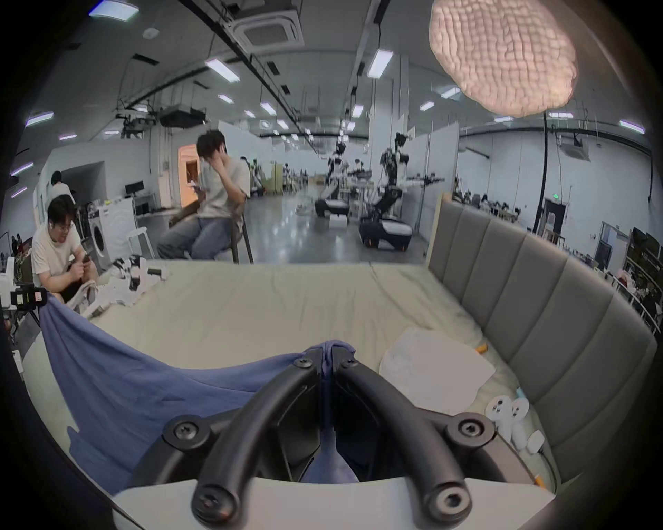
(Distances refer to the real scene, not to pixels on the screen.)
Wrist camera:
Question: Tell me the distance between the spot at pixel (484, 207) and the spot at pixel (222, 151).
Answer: It's about 858.7 centimetres.

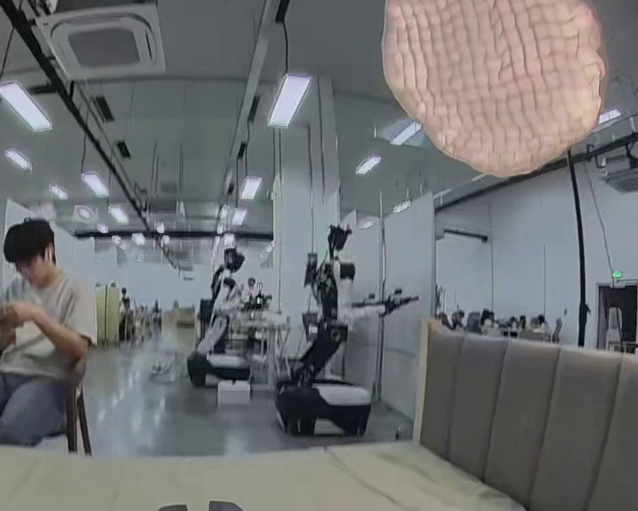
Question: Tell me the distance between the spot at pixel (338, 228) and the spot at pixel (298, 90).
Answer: It's about 221.4 centimetres.

